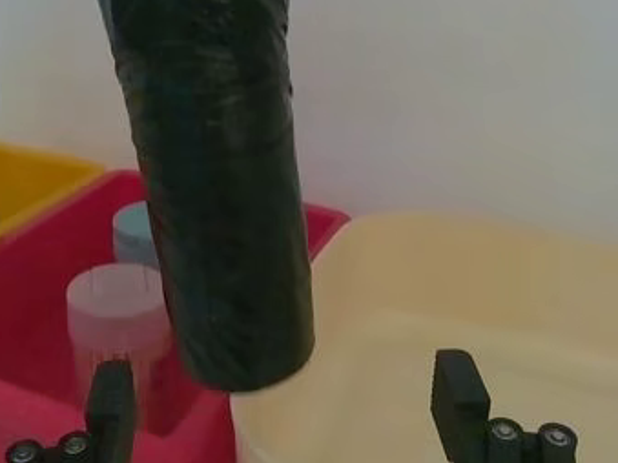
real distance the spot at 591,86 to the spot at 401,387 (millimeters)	205
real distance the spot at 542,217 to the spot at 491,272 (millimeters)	55
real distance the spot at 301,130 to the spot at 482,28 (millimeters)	137
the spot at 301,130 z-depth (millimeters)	499
